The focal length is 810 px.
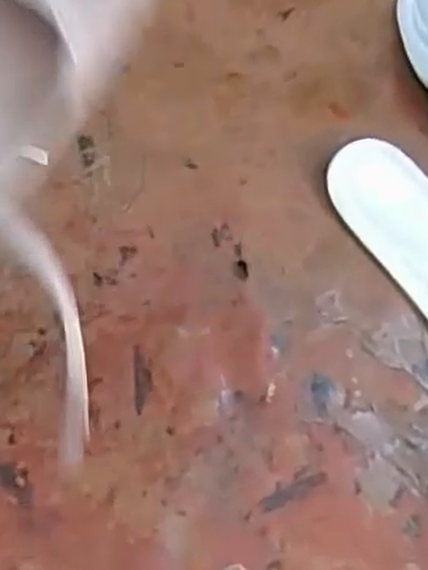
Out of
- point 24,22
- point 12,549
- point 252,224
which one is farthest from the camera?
point 252,224

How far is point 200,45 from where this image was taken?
1.626 ft

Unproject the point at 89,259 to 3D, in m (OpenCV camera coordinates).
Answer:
(-0.068, -0.015, 0.444)

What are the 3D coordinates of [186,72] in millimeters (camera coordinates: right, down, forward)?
(-17, -132, 490)

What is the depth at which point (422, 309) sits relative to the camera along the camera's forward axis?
0.449 metres

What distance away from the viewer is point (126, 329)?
0.435m

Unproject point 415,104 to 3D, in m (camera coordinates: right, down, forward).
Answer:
(0.123, -0.110, 0.488)

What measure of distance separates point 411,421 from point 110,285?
0.167m

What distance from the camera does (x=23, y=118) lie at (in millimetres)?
302

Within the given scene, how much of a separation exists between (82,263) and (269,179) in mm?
117

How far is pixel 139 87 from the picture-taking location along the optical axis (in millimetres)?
488

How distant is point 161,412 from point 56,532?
0.071 metres

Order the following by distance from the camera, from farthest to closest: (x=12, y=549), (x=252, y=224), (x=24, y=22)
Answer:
(x=252, y=224), (x=12, y=549), (x=24, y=22)

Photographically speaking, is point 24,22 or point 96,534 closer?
point 24,22

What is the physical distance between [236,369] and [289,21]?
0.746 ft

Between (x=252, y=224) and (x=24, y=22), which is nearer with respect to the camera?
(x=24, y=22)

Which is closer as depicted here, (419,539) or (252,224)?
(419,539)

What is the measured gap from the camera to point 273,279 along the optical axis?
448 millimetres

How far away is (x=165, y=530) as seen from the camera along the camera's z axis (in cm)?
40.3

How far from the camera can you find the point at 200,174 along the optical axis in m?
0.467

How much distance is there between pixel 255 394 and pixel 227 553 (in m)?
0.073

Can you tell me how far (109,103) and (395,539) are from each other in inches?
10.94

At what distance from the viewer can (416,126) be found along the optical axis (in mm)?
486
